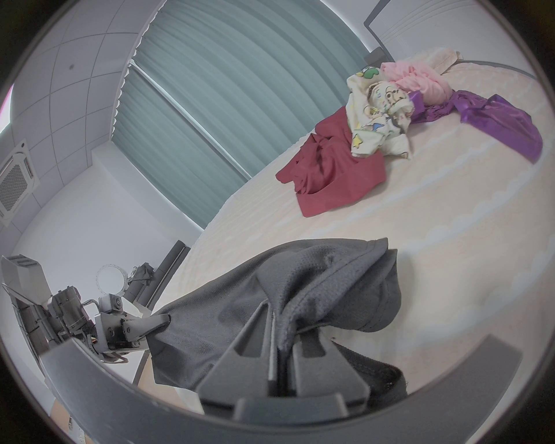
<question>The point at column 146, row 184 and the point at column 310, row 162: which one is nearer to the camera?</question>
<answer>the point at column 310, row 162</answer>
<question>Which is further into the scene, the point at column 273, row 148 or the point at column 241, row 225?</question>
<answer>the point at column 273, row 148</answer>
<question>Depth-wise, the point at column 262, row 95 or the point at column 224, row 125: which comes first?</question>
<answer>the point at column 262, row 95</answer>
